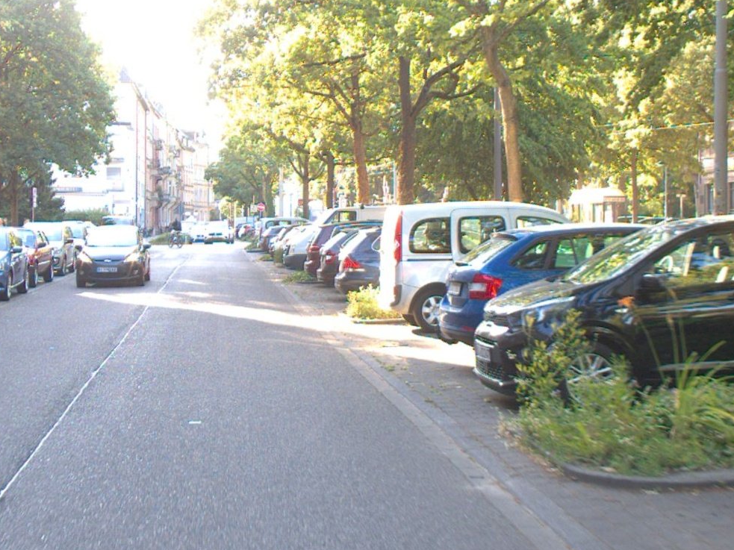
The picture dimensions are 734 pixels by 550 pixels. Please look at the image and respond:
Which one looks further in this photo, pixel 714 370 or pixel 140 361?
pixel 140 361

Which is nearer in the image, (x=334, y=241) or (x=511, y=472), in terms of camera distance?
(x=511, y=472)

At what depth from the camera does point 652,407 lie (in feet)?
27.6

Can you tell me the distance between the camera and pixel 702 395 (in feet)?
26.8

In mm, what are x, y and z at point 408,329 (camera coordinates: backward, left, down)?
(-18093, -597, 770)

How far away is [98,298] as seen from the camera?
24.8m

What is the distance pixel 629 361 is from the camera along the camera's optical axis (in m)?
8.66

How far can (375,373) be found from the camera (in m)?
12.8

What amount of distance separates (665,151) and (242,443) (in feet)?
210

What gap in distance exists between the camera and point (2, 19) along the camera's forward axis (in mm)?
51180

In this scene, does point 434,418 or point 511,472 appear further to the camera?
point 434,418

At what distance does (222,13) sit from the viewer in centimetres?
3290

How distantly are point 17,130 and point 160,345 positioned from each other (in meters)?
45.0

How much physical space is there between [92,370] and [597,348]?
5557 millimetres

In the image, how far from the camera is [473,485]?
7307mm

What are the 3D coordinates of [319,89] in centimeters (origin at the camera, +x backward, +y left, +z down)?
(-4351, 170, -639)

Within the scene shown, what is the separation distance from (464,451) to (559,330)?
1295 millimetres

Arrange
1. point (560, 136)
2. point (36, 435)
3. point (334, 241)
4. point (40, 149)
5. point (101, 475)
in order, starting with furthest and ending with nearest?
point (40, 149), point (560, 136), point (334, 241), point (36, 435), point (101, 475)

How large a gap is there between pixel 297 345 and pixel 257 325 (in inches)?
126

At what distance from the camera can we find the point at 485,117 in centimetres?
4699

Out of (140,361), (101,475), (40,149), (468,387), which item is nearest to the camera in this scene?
(101,475)

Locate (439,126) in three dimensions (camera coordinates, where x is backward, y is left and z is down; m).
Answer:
(-50.52, -2.99, -5.90)

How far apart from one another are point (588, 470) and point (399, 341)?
8.98 meters
